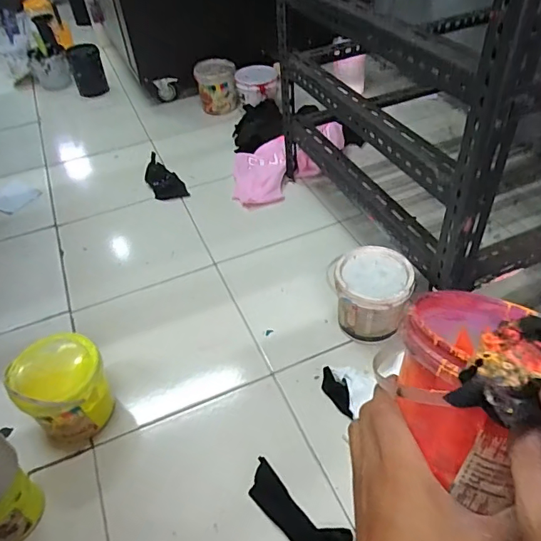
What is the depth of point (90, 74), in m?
1.563
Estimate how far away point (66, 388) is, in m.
0.657
